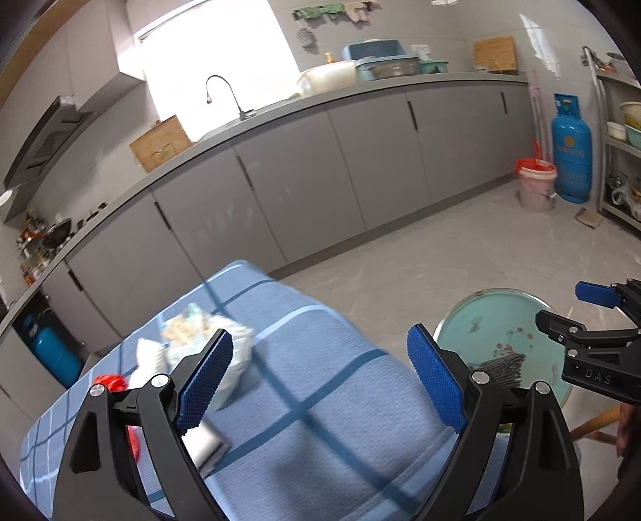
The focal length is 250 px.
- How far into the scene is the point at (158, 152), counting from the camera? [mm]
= 1127
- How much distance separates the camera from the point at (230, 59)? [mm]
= 1102
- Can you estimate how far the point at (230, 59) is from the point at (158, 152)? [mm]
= 744
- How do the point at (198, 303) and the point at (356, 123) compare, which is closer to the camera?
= point at (198, 303)
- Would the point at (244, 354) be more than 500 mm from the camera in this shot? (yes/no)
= No.
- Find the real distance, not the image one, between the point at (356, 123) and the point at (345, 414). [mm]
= 1087
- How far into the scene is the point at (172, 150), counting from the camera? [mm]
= 1161
